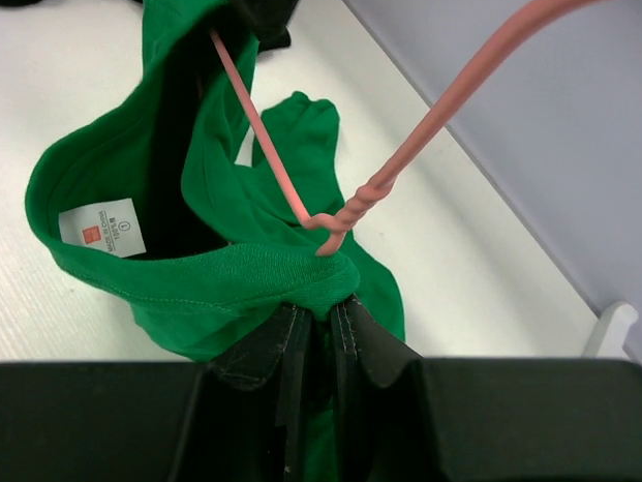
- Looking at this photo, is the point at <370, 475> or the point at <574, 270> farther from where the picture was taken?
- The point at <574, 270>
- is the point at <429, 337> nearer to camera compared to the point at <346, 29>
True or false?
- True
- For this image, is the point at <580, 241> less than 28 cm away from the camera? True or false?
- False
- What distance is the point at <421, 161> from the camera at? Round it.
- Roughly 54 cm
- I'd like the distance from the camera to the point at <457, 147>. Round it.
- Roughly 58 cm
